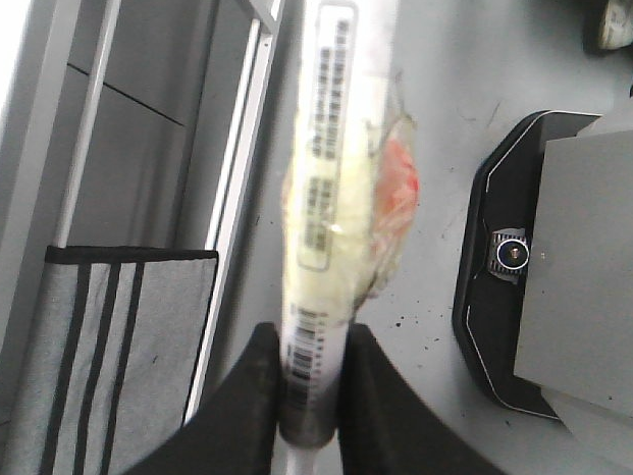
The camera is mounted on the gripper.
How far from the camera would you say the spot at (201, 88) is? ~1084 millimetres
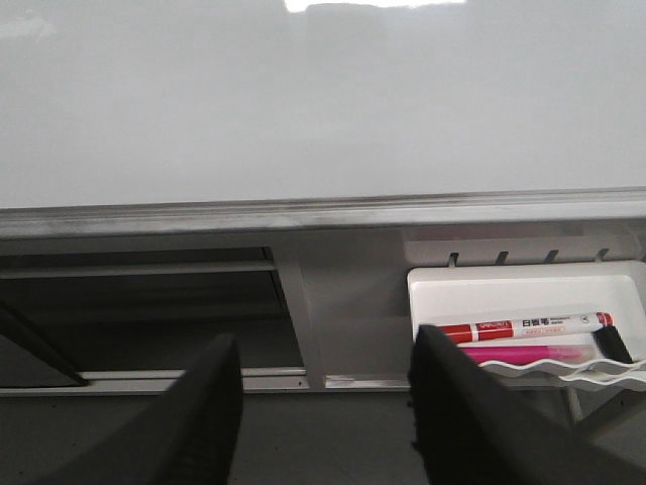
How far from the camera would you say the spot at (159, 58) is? ~269 millimetres
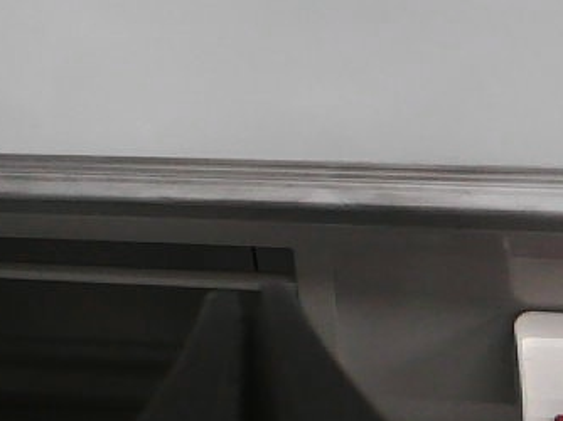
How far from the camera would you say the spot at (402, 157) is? ~325 millimetres
